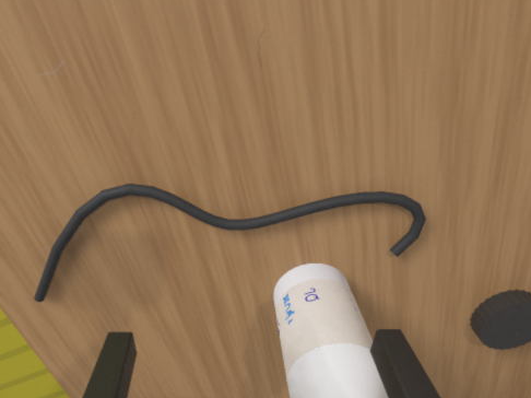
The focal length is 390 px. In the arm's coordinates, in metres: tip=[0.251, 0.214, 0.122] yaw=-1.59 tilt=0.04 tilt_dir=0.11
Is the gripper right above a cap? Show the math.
Cap: at (509, 319)
Where the gripper would land: (241, 199)
Error right in the picture ~ 0.171 m
Error up in the picture ~ -0.079 m
Picture right, in the arm's axes = (cos(yaw), sin(yaw)) = (cos(-1.59), sin(-1.59)) = (-0.019, -1.000)
Picture up, in the arm's axes = (-sin(yaw), cos(yaw)) = (1.000, -0.019)
Move = error right * picture right + error up * picture up = 0.171 * (-0.019, -1.000) + (-0.079) * (1.000, -0.019) = (-0.082, -0.169) m
Goal = tip + move = (0.251, 0.214) + (-0.082, -0.169) = (0.169, 0.045) m
Distance to move = sqrt((-0.082)**2 + (-0.169)**2) = 0.188 m
Lined up (within 0.02 m)? 0.188 >= 0.02, so no
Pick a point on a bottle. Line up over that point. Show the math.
Bottle: at (333, 373)
Where the gripper would land: (241, 199)
Error right in the picture ~ 0.038 m
Error up in the picture ~ -0.045 m
Picture right, in the arm's axes = (cos(yaw), sin(yaw)) = (cos(-1.59), sin(-1.59)) = (-0.019, -1.000)
Picture up, in the arm's axes = (-sin(yaw), cos(yaw)) = (1.000, -0.019)
Move = error right * picture right + error up * picture up = 0.038 * (-0.019, -1.000) + (-0.045) * (1.000, -0.019) = (-0.046, -0.037) m
Goal = tip + move = (0.251, 0.214) + (-0.046, -0.037) = (0.205, 0.177) m
Distance to move = sqrt((-0.046)**2 + (-0.037)**2) = 0.059 m
Already lined up (within 0.02 m)? 0.059 >= 0.02, so no
